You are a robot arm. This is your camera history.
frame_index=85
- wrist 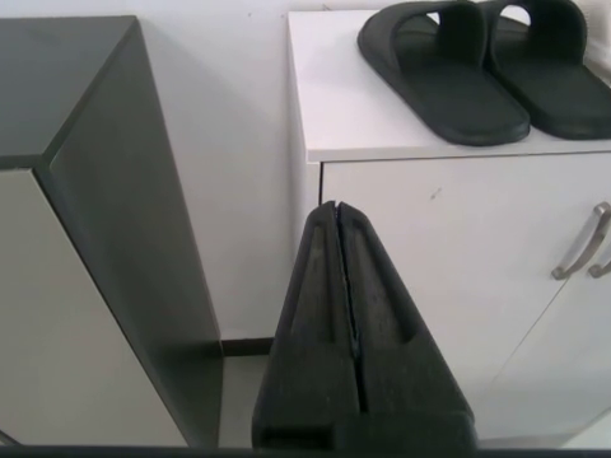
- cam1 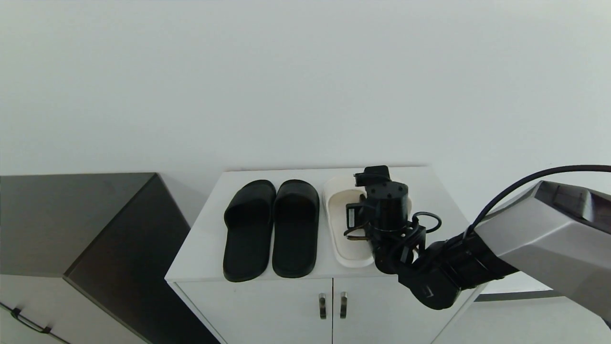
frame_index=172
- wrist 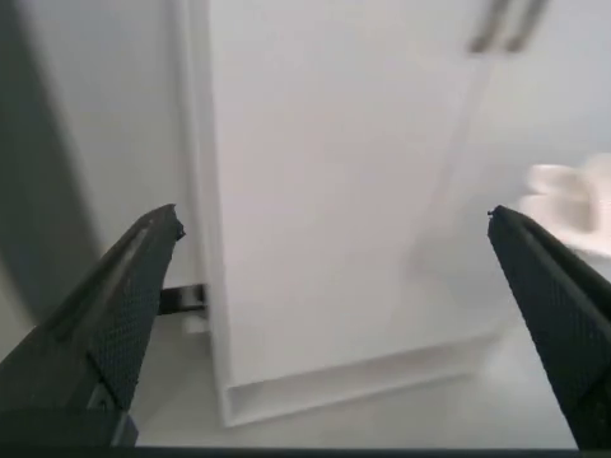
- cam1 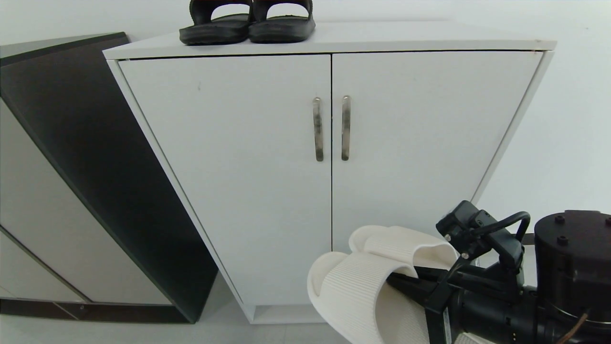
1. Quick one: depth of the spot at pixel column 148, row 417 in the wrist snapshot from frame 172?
62.8 centimeters.
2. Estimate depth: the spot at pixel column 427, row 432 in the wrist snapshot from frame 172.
65.7 centimeters.
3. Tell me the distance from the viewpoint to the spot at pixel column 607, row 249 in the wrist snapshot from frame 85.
32.1 centimeters.
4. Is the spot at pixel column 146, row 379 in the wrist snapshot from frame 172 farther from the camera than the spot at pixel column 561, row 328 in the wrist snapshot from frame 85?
Yes.
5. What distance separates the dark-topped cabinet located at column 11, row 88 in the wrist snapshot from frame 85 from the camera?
29.6 centimeters.
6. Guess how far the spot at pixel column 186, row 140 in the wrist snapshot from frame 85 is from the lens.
50.1 centimeters.
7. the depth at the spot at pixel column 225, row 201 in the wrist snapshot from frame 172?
36.2 centimeters.
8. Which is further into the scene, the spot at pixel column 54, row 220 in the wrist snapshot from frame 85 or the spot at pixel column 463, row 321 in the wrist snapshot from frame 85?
The spot at pixel column 463, row 321 in the wrist snapshot from frame 85.
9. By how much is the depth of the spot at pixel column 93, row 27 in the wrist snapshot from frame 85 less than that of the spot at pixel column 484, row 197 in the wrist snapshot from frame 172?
7.2 centimeters.
